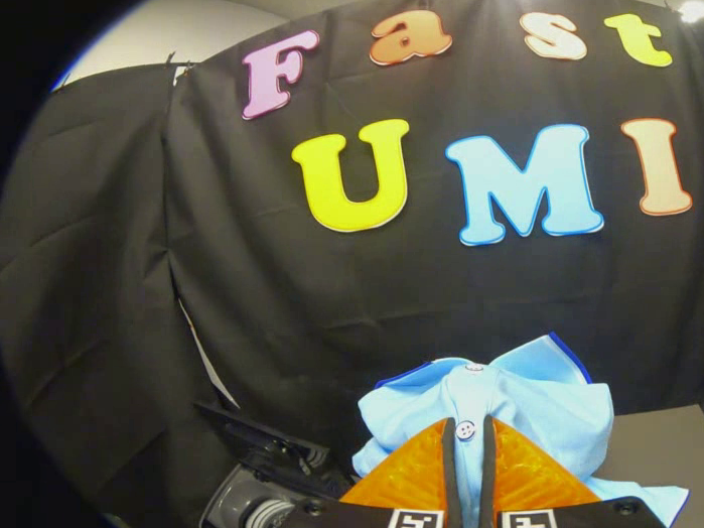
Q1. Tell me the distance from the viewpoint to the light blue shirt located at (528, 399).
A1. Around 12.5 centimeters.

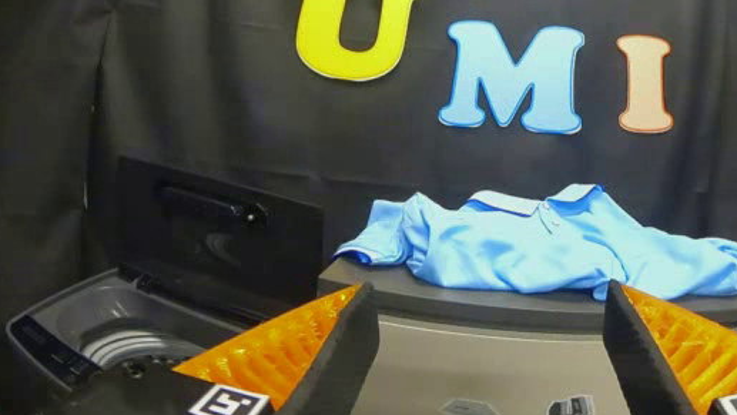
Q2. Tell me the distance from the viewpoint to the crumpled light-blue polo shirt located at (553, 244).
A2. Around 38.9 centimeters.

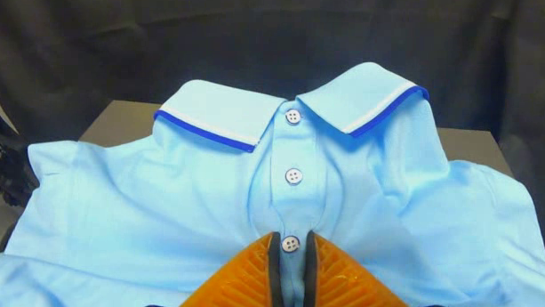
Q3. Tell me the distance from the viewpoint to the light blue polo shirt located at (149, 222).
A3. Around 15.9 centimeters.

